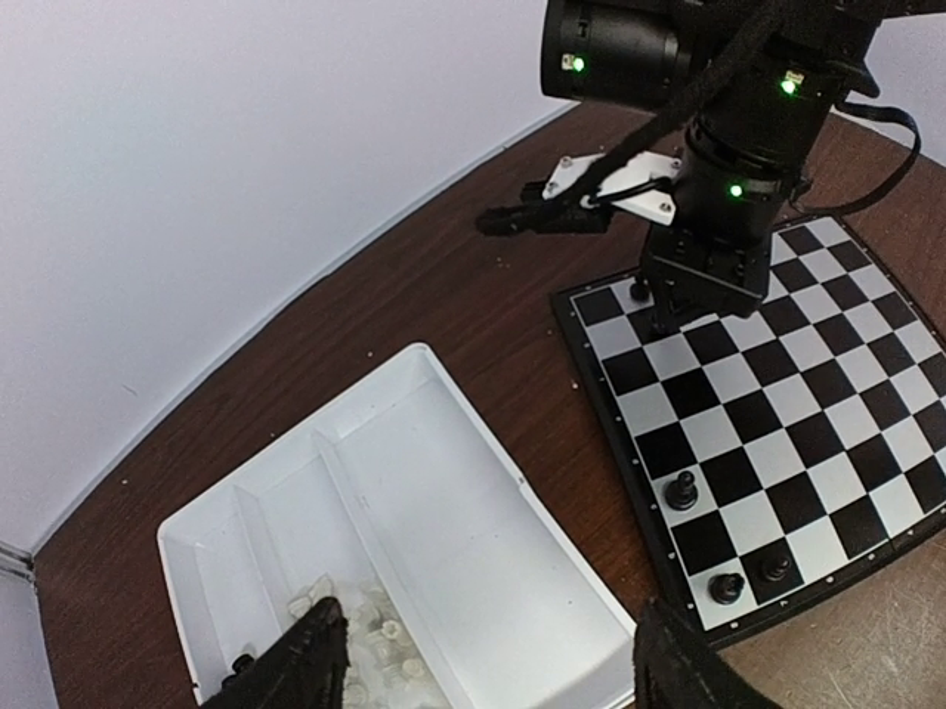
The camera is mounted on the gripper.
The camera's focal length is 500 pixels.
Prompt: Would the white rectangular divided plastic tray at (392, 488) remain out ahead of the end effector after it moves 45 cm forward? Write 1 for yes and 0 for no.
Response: 0

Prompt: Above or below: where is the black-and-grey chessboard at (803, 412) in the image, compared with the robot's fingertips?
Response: The black-and-grey chessboard at (803, 412) appears above the robot's fingertips in the image.

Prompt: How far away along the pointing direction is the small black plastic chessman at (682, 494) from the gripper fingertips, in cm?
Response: That'd be 14.8 cm.

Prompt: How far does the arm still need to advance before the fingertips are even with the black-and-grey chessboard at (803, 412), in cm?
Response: 18.0 cm.

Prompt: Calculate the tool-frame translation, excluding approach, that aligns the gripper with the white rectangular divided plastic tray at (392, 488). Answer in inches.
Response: Shift 2.8 in to the left and 5.2 in down.

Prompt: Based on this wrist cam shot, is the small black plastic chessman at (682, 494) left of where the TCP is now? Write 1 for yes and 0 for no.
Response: 0

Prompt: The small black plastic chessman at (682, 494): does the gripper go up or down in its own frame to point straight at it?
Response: In the gripper frame, the vertical direction toward the small black plastic chessman at (682, 494) is down.

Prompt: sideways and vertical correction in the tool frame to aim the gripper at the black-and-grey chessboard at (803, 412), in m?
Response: In the end effector's frame, pointing the fingers straight at the black-and-grey chessboard at (803, 412) calls for a shift of 0.202 m to the right and 0.054 m down.

